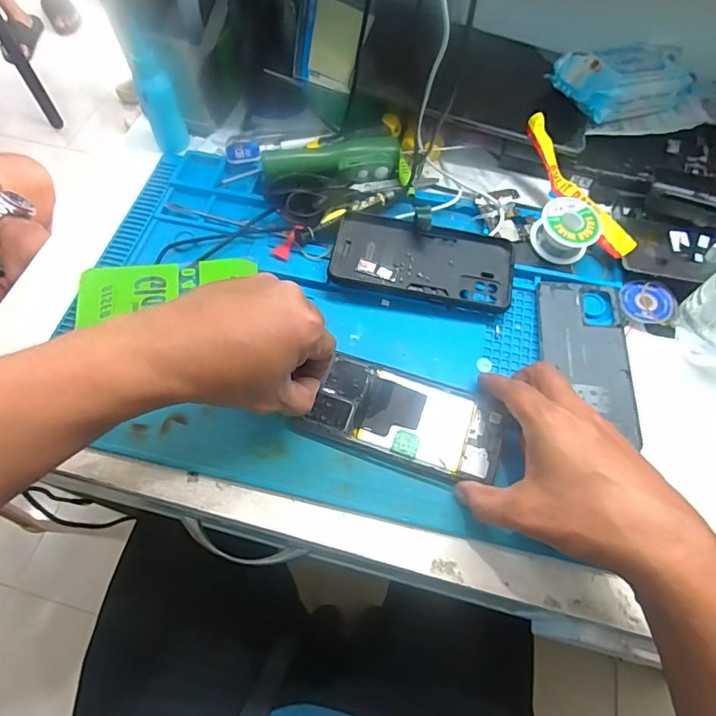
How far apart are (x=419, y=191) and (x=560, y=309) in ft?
0.611

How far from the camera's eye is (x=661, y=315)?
42.1cm

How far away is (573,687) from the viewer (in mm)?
916

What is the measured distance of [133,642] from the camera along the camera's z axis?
1.546 feet

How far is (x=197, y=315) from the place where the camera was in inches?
10.97

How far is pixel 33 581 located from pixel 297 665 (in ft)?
2.832

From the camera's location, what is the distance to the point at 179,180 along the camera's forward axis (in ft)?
1.597

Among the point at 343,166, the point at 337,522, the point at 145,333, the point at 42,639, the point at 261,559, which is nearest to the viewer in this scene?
the point at 145,333

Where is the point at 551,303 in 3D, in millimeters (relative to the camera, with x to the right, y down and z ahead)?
(173, -49, 425)

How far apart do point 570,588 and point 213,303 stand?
305mm

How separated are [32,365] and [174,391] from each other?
0.073 meters

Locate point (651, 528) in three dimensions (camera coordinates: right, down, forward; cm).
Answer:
(15.2, 8.8, 24.4)

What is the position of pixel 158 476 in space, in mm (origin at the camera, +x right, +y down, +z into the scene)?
(-150, 90, 358)

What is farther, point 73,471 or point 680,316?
point 680,316

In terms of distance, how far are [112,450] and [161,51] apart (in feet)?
1.222

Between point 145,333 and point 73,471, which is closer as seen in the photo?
point 145,333

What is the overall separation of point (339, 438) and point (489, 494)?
0.117m

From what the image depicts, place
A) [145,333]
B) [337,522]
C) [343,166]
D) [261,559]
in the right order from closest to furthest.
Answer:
[145,333] → [337,522] → [261,559] → [343,166]

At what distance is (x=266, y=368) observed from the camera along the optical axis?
0.951 feet

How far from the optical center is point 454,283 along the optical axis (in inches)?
16.74

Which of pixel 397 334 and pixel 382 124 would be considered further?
pixel 382 124

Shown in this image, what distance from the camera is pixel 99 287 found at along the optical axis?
0.411 metres

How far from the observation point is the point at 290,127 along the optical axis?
0.544 m
